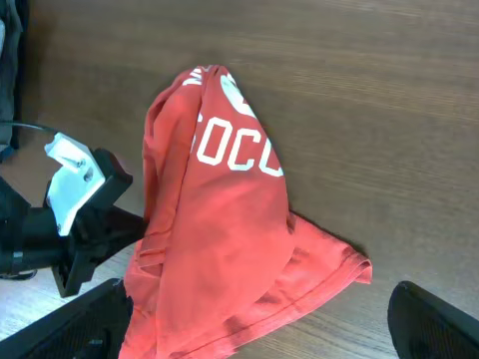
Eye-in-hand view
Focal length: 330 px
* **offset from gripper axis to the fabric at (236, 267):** Left by 1.0 in, down by 6.6 in.
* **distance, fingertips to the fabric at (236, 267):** 10.7 in.
